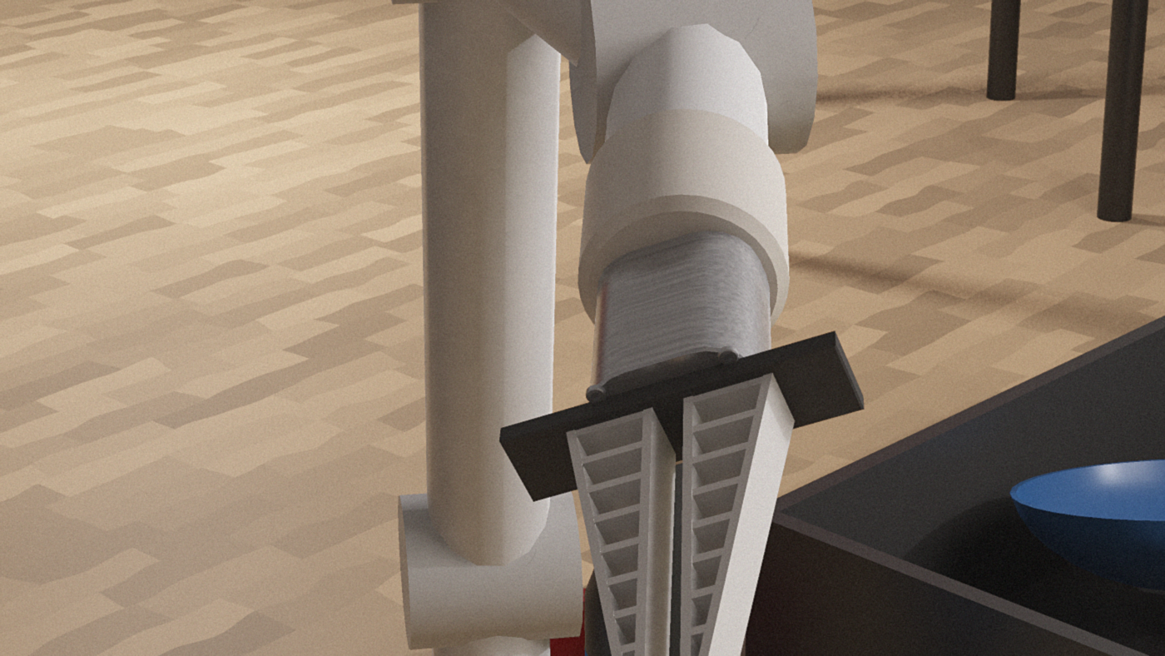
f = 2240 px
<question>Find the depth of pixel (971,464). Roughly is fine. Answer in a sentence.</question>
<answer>In this image, the depth of pixel (971,464) is roughly 1141 millimetres.</answer>
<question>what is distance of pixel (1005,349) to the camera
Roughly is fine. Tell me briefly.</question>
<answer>Measured from the camera, pixel (1005,349) is 1551 millimetres away.</answer>
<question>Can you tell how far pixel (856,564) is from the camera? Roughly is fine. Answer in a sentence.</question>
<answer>From where the picture was taken, pixel (856,564) is about 992 millimetres away.</answer>
